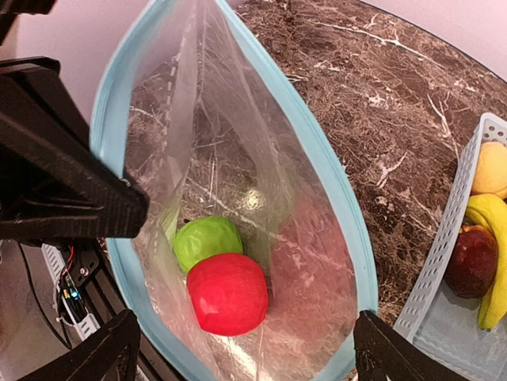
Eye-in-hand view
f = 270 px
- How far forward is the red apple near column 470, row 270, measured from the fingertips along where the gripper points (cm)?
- Approximately 8.6 cm
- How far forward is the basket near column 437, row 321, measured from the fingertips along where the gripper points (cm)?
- Approximately 9.0 cm
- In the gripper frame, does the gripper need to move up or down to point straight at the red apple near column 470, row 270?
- Down
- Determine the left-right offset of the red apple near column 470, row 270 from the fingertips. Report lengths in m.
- Right: 0.226 m
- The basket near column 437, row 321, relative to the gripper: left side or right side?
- Right
